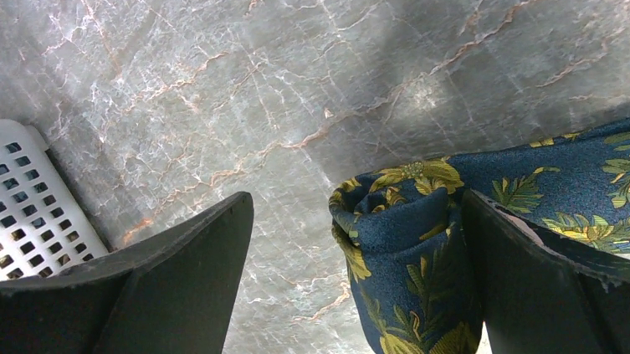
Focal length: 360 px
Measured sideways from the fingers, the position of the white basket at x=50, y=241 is 21 centimetres left.
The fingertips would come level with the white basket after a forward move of 3 centimetres.
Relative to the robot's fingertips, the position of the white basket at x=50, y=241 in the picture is lower.
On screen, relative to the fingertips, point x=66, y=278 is lower.
